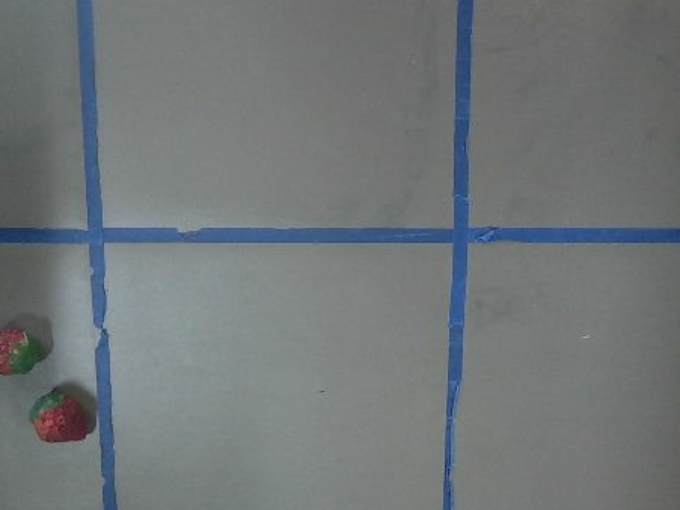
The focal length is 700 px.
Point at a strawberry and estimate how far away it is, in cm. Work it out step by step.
Location: (58, 417)
Opposite edges: (45, 396), (70, 439)
Apparent size = √((70 - 45)² + (439 - 396)²) = 50 px
True size ≈ 3.3 cm
Depth = focal length × true size / apparent size = 700 × 3.3 / 50 = 46.2 cm
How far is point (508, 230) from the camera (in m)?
0.471
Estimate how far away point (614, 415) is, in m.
0.493
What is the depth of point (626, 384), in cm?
49.0
